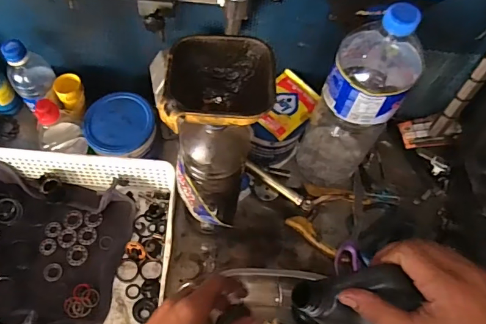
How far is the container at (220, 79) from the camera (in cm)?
38.4
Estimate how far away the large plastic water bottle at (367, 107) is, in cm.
54.0
